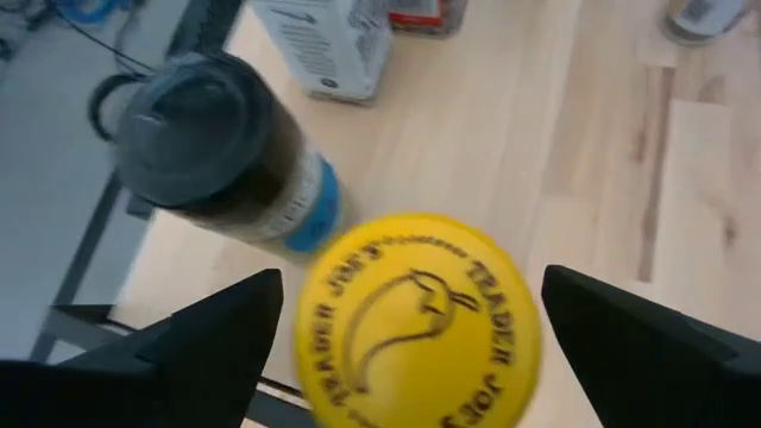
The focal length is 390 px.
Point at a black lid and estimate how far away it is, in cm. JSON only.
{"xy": [194, 131], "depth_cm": 9.5}
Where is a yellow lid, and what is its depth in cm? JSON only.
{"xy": [419, 340], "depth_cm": 7.0}
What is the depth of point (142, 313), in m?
0.199
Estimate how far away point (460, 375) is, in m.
0.069
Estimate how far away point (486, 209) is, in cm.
18.6
